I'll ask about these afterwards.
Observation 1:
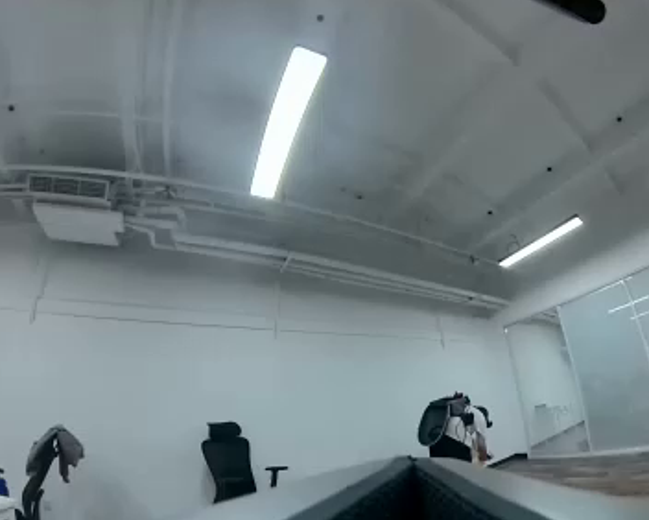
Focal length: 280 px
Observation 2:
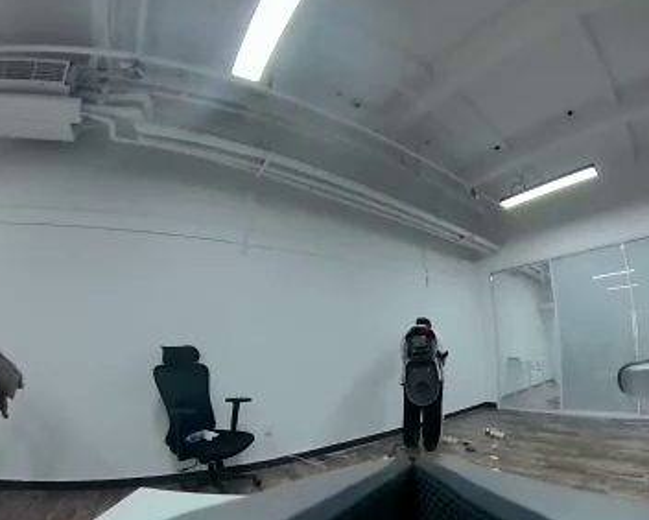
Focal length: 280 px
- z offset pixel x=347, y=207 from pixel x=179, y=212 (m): 0.93
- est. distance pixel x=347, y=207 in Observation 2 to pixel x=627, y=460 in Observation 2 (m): 4.01
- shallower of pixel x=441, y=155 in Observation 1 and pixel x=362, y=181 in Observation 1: pixel x=441, y=155 in Observation 1
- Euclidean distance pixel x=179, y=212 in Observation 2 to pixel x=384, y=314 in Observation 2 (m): 2.42
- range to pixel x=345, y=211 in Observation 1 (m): 3.81
